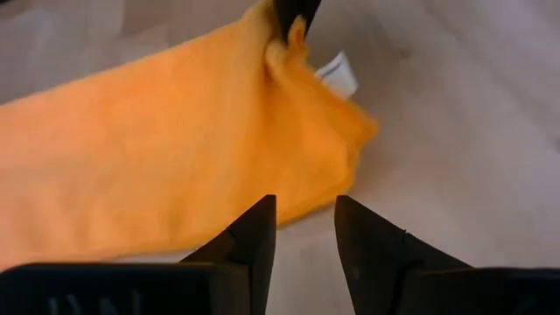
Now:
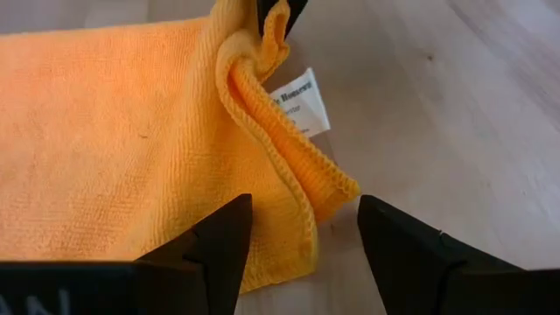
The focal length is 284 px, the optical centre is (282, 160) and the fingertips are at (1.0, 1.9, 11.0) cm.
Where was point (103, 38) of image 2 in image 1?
[145, 66]
